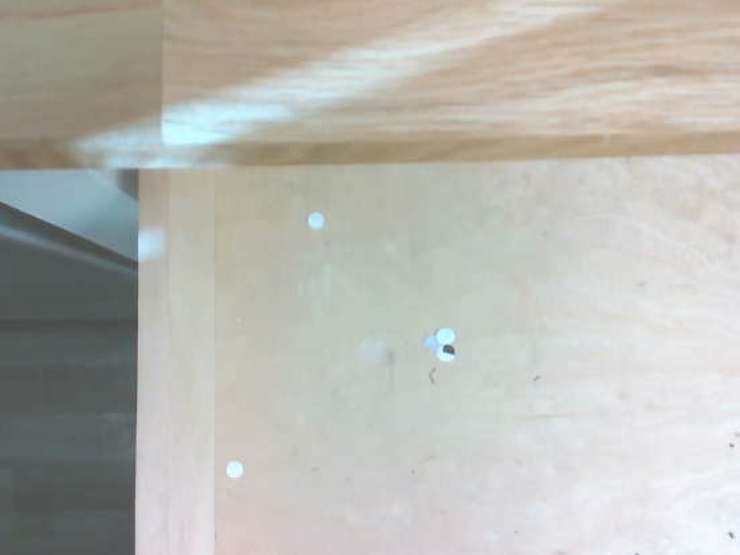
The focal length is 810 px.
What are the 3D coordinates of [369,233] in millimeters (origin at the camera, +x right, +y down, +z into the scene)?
(0, -21, 390)

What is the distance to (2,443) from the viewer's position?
1213mm

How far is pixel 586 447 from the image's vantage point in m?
0.384

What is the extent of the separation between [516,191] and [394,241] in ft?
0.209

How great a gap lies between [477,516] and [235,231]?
0.581ft

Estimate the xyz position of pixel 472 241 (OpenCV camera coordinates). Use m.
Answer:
(0.049, -0.017, 0.391)

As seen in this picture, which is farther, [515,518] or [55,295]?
[55,295]

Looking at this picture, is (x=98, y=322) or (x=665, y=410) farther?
(x=98, y=322)

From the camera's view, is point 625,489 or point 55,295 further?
point 55,295

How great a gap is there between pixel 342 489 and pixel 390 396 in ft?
0.162

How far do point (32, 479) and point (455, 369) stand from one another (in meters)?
1.014

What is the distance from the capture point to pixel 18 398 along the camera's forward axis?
1219mm

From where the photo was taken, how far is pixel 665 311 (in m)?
0.391

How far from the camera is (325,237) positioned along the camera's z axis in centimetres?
39.0

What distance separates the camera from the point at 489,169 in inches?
15.56

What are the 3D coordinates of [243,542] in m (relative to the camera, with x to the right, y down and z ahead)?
(-0.059, 0.124, 0.380)

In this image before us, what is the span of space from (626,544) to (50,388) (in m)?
1.032

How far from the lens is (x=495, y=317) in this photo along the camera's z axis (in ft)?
1.276

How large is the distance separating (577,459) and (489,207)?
0.412 ft

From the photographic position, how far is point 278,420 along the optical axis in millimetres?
384

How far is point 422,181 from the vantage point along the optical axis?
15.39 inches
